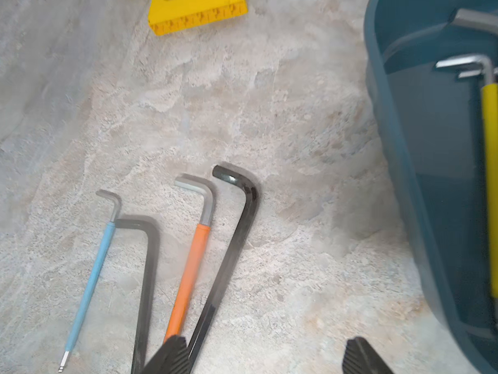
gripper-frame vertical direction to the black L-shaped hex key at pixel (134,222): down
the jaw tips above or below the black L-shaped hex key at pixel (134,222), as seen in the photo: below
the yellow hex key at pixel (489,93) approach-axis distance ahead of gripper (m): 0.156
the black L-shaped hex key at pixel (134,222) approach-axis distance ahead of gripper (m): 0.155
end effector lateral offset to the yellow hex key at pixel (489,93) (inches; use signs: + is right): +6.6
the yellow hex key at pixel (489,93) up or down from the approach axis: up
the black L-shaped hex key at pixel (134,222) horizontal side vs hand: left
